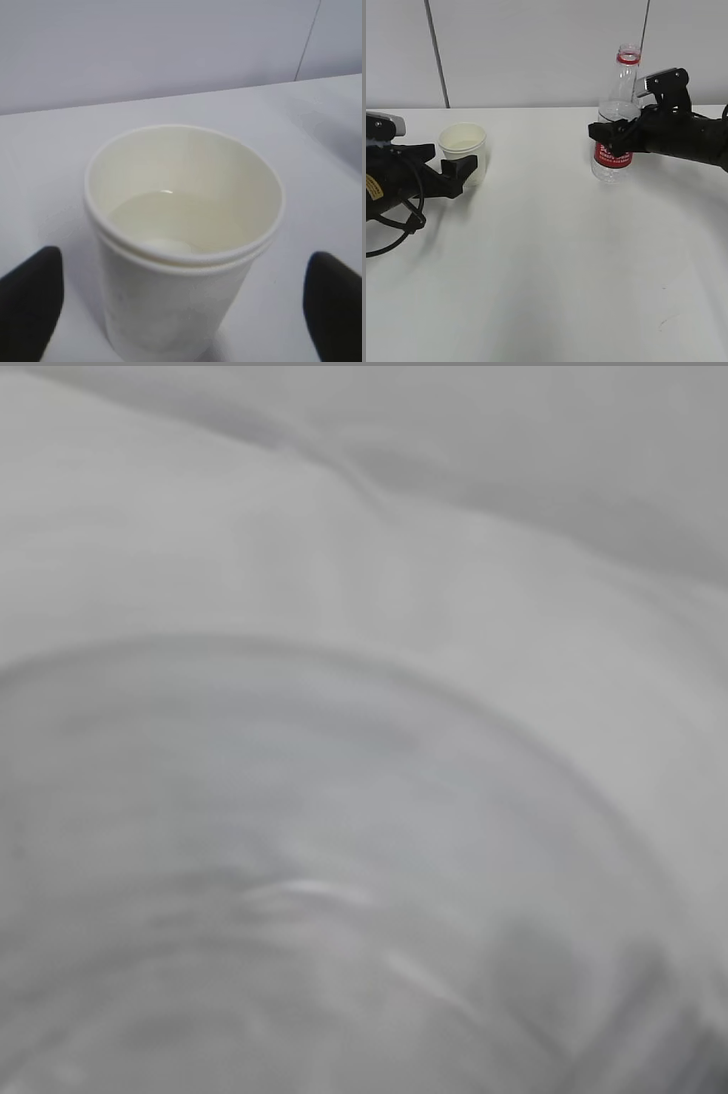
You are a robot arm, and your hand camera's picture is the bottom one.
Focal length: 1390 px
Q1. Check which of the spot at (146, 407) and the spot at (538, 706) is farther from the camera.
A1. That would be the spot at (146, 407).

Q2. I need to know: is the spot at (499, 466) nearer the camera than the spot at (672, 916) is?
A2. No.

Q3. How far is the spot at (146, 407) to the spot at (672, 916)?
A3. The distance is about 8.5 in.

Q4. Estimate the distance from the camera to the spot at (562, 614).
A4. Roughly 11.9 in from the viewpoint.

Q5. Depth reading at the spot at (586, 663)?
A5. About 11.4 in.

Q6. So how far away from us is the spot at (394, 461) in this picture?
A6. About 13.8 in from the camera.

